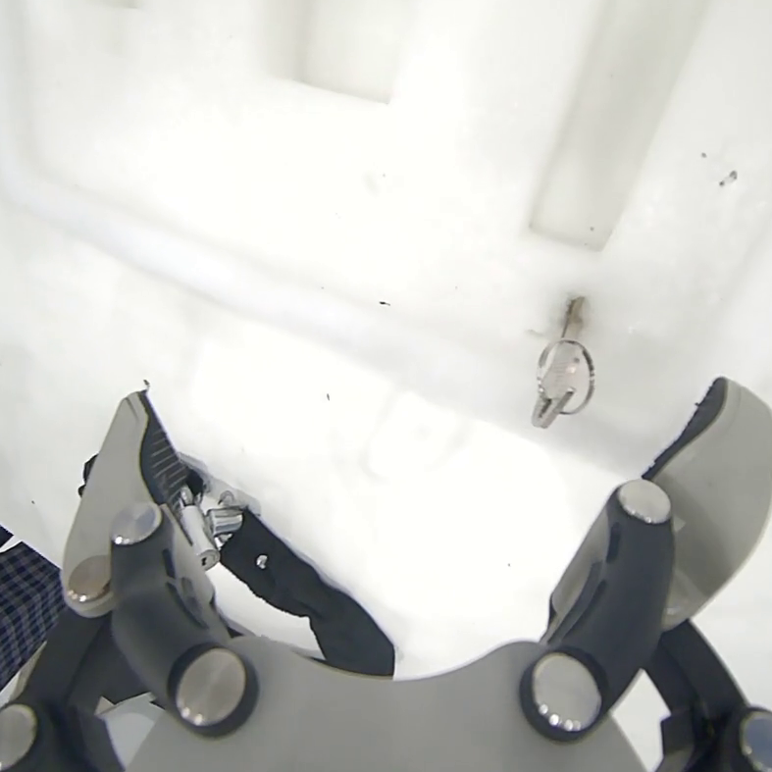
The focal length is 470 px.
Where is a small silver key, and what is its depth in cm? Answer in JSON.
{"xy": [561, 367], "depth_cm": 14.0}
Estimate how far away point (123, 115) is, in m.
0.18
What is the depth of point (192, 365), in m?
0.27
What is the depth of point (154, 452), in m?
0.11
